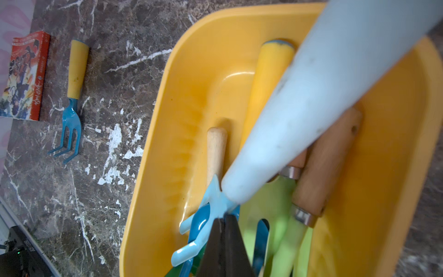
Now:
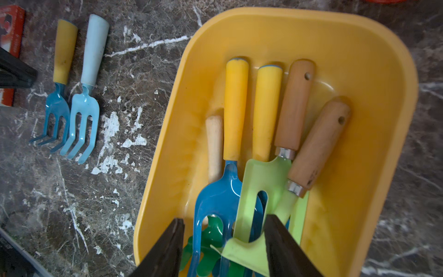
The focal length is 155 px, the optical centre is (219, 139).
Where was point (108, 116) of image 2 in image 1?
[112, 128]
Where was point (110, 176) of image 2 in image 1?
[114, 187]
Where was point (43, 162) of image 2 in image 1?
[60, 172]
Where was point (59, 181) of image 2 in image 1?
[72, 189]
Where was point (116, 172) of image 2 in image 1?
[118, 183]
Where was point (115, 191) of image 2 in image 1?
[117, 202]
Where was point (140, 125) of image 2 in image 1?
[140, 137]
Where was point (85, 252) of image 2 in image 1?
[92, 261]
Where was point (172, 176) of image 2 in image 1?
[162, 191]
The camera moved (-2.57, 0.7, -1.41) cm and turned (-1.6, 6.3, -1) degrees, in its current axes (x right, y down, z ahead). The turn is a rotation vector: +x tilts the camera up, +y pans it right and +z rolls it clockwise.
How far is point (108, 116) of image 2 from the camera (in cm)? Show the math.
In image 1: (112, 128)
Lens distortion: small
Corrected for the turn = (112, 128) rotated by (1.6, -6.3, 1) degrees = (85, 120)
Parallax in x = 85 - 108 = -23 px
Pixels from centre = 85 - 219 = -134 px
Depth = (focal length * move right - pixels from centre * move ahead) / parallax = (155 * (-2.57) - (-134) * (-1.41)) / (-23) = (-398.35 - 188.94) / (-23) = -587.29 / (-23) = 25.5 cm
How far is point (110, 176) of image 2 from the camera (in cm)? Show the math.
In image 1: (114, 187)
Lens distortion: small
Corrected for the turn = (114, 187) rotated by (1.6, -6.3, 1) degrees = (87, 184)
Parallax in x = 87 - 110 = -23 px
Pixels from centre = 87 - 219 = -132 px
Depth = (focal length * move right - pixels from centre * move ahead) / parallax = (155 * (-2.57) - (-132) * (-1.41)) / (-23) = (-398.35 - 186.12) / (-23) = -584.47 / (-23) = 25.4 cm
